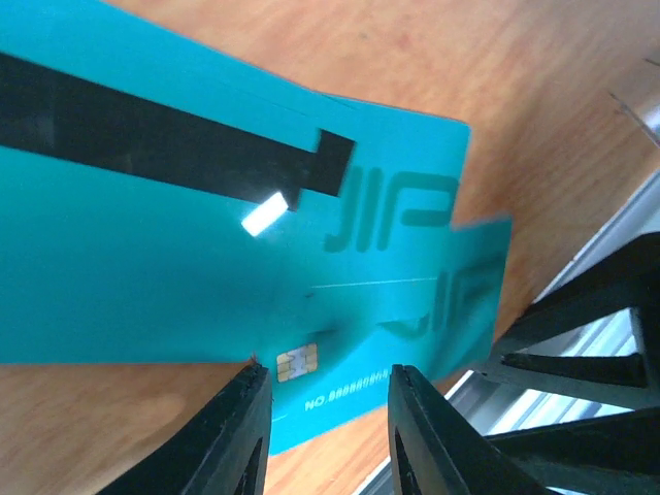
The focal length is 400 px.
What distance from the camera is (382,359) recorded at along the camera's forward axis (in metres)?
0.116

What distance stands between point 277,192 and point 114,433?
0.060 meters

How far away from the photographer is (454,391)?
0.534ft

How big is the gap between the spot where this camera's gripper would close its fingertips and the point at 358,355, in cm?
1.7

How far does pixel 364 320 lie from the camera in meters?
0.107

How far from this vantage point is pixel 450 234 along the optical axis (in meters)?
0.113

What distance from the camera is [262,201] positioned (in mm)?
81

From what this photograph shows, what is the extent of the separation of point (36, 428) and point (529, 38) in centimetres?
14.1

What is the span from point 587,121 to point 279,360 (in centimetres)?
12.1

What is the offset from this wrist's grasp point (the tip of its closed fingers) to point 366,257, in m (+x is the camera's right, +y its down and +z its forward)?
(0.009, -0.031, 0.005)

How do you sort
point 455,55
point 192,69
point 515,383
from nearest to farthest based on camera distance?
point 192,69 → point 455,55 → point 515,383

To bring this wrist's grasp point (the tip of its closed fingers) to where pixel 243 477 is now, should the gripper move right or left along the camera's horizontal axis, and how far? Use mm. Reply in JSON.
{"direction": "left", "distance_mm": 17}

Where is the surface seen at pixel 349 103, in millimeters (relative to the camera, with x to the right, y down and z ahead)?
(5, -29, 84)

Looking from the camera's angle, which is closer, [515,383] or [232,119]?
[232,119]

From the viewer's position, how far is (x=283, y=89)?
0.250ft

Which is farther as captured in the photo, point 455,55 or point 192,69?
point 455,55

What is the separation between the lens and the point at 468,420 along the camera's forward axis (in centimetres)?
16.7

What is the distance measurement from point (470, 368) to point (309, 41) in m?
0.118

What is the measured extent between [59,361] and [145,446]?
0.094ft

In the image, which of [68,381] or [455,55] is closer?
[68,381]

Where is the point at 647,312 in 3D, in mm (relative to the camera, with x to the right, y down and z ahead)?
(104, 22, 129)

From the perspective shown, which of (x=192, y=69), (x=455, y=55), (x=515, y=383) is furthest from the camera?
(x=515, y=383)

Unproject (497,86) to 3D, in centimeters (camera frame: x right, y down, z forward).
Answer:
(4.4, -4.1, 10.4)

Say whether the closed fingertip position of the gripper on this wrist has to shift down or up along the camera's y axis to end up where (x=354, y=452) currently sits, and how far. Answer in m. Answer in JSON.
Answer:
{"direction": "down", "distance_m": 0.030}

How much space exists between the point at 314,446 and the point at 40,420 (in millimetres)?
68

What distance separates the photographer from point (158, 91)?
0.216 feet

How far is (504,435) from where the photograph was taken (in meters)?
0.110
